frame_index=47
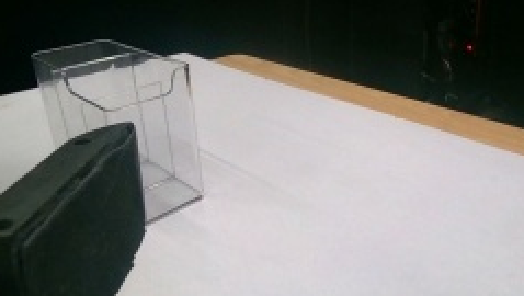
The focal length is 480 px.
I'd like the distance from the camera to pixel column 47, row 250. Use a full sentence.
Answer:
The z-distance from the camera to pixel column 47, row 250 is 67 millimeters.
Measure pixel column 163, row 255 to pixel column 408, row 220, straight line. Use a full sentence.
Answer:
Pixel column 408, row 220 lies at a distance from pixel column 163, row 255 of about 161 millimeters.
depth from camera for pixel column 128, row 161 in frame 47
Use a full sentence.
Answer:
Pixel column 128, row 161 in frame 47 lies at roughly 87 millimeters from the camera.
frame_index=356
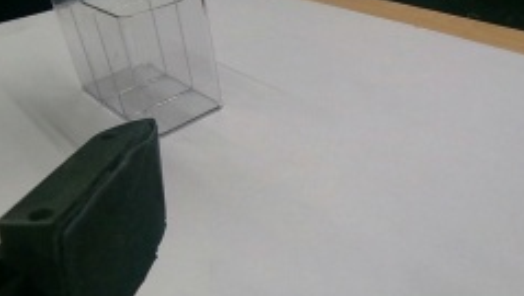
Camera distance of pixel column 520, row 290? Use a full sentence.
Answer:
Pixel column 520, row 290 appears at a camera distance of 198 millimeters.
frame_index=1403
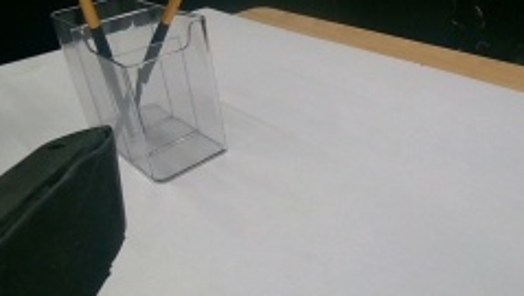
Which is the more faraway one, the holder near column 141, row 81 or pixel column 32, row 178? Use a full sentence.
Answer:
Of the holder near column 141, row 81 and pixel column 32, row 178, the one sitting further away is the holder near column 141, row 81.
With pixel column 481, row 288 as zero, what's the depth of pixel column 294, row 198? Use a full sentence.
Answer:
The distance from the camera to pixel column 294, row 198 minus the distance to pixel column 481, row 288 comes out to 79 millimeters.
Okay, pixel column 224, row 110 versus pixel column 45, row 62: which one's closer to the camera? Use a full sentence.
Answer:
Comparing how far pixel column 224, row 110 and pixel column 45, row 62 are from the camera, the nearer is pixel column 224, row 110.
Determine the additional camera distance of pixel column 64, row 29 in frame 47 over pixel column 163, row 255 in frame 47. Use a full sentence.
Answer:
The depth of pixel column 64, row 29 in frame 47 exceeds that of pixel column 163, row 255 in frame 47 by 860 millimeters.
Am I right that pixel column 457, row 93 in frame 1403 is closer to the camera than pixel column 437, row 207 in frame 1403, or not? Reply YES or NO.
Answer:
NO
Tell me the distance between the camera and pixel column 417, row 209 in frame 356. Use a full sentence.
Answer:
Looking through the camera, pixel column 417, row 209 in frame 356 is about 246 millimeters away.
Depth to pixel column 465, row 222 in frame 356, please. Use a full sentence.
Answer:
Pixel column 465, row 222 in frame 356 sits 234 millimeters from the camera.
